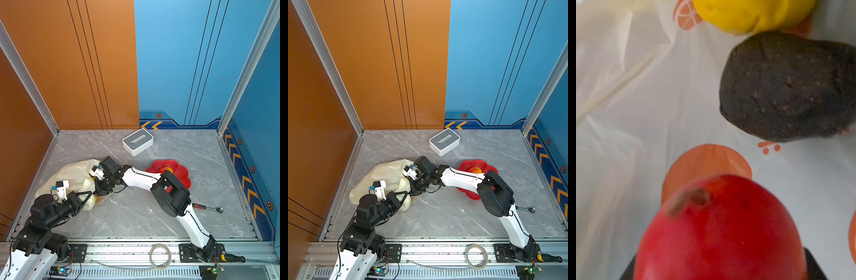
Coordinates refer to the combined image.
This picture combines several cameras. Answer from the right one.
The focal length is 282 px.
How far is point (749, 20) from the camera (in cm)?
14.1
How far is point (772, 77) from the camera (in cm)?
12.8
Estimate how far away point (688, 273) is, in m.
0.064
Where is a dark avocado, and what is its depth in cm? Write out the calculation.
Position in the image: (794, 85)
Opposite edges: (787, 141), (806, 38)
Apparent span = sqrt((806 - 787)**2 + (141 - 38)**2) = 105 px
Real span ~ 4.6 cm
Distance from the camera = focal length * real span / apparent span = 282 * 4.6 / 105 = 12.4 cm
